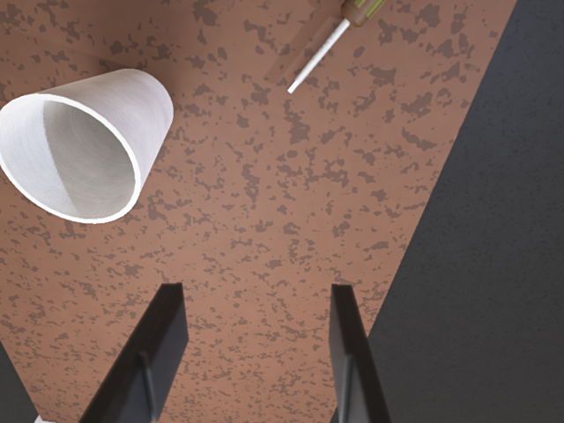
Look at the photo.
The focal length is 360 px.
the spot at pixel 482,151 distance from lens: 1.159 meters.
the cup near 81,147 camera range: 0.277 meters.
depth to the screwdriver near 353,16: 0.241 meters.
